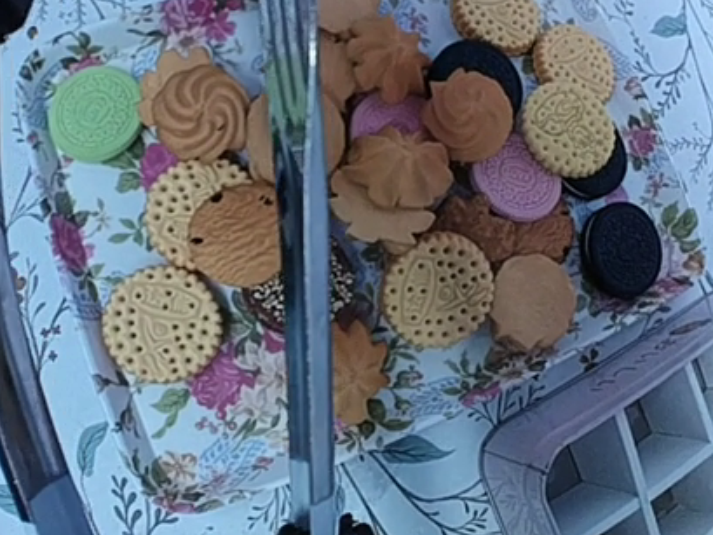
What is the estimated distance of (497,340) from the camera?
253 mm

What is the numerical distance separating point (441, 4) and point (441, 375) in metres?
0.181

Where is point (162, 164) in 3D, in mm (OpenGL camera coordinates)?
(-82, 44, -242)

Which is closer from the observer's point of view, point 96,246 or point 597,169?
point 96,246

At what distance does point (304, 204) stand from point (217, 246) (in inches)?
5.86

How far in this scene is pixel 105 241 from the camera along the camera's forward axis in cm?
23.3

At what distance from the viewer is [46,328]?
0.227 metres

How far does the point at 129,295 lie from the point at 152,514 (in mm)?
93

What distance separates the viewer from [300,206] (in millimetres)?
79

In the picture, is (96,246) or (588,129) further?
(588,129)

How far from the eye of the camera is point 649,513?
0.696ft

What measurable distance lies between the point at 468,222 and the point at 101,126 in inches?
6.30

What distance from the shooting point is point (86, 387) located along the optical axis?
0.226 m

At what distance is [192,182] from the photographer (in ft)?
0.762

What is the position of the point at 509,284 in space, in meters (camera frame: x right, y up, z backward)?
(0.065, -0.008, -0.248)

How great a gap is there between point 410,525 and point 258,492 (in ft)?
0.235

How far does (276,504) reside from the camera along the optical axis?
9.28 inches

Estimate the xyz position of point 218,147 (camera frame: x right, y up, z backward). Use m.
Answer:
(-0.054, 0.047, -0.227)

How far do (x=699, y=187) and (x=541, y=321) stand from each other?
0.146 metres

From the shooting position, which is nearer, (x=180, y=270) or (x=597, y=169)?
(x=180, y=270)

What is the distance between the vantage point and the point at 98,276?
230 millimetres
